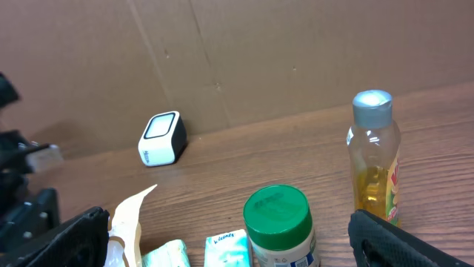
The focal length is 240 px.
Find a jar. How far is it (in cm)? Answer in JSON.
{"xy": [277, 212], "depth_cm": 23.1}
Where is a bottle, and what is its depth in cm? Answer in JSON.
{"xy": [372, 140], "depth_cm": 21.1}
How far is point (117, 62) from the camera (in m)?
0.630
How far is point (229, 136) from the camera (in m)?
0.610
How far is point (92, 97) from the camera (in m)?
0.693
